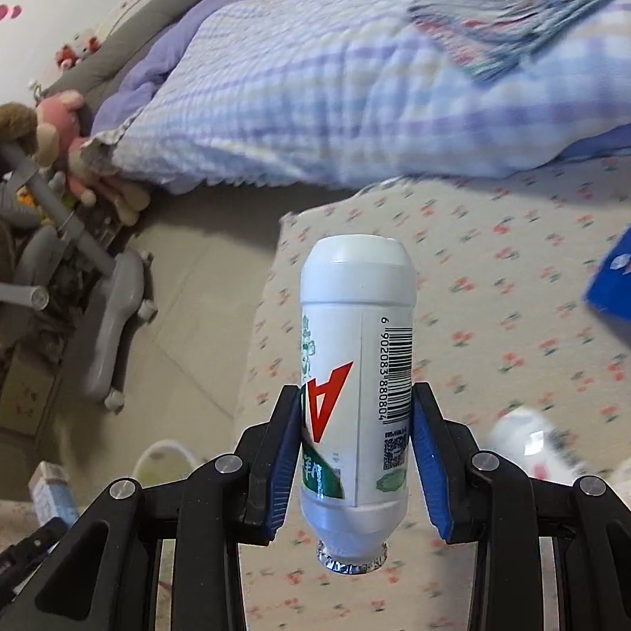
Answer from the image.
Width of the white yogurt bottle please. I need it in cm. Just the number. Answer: 3.1
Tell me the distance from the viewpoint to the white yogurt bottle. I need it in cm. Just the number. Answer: 9.9
